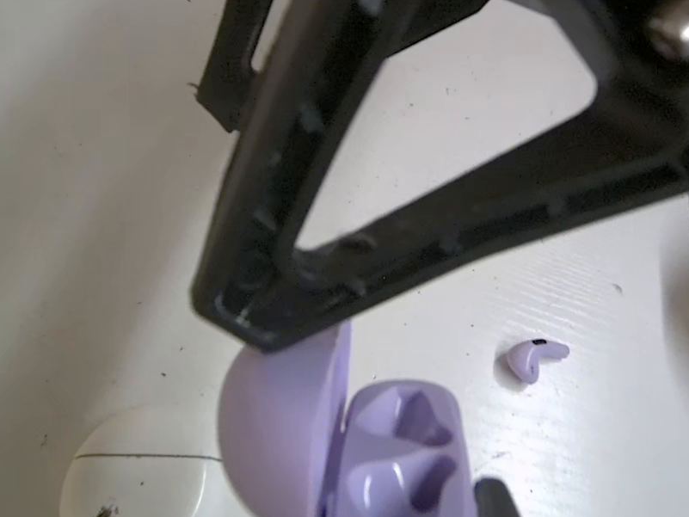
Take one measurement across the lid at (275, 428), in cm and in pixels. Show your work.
Real size ≈ 1.8 cm
Opposite edges: (217, 418), (334, 440)
Size in pixels = √((334 - 217)² + (440 - 418)²) = 119 px
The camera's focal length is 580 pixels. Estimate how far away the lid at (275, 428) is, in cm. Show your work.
Depth = focal length · real size / size in pixels = 580 · 1.8 / 119 = 8.8 cm
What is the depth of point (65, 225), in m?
0.243
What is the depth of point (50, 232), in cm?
24.0
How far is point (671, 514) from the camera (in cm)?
24.2
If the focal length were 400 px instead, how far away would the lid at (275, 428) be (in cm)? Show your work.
Depth = focal length · real size / size in pixels = 400 · 1.8 / 119 = 6.1 cm
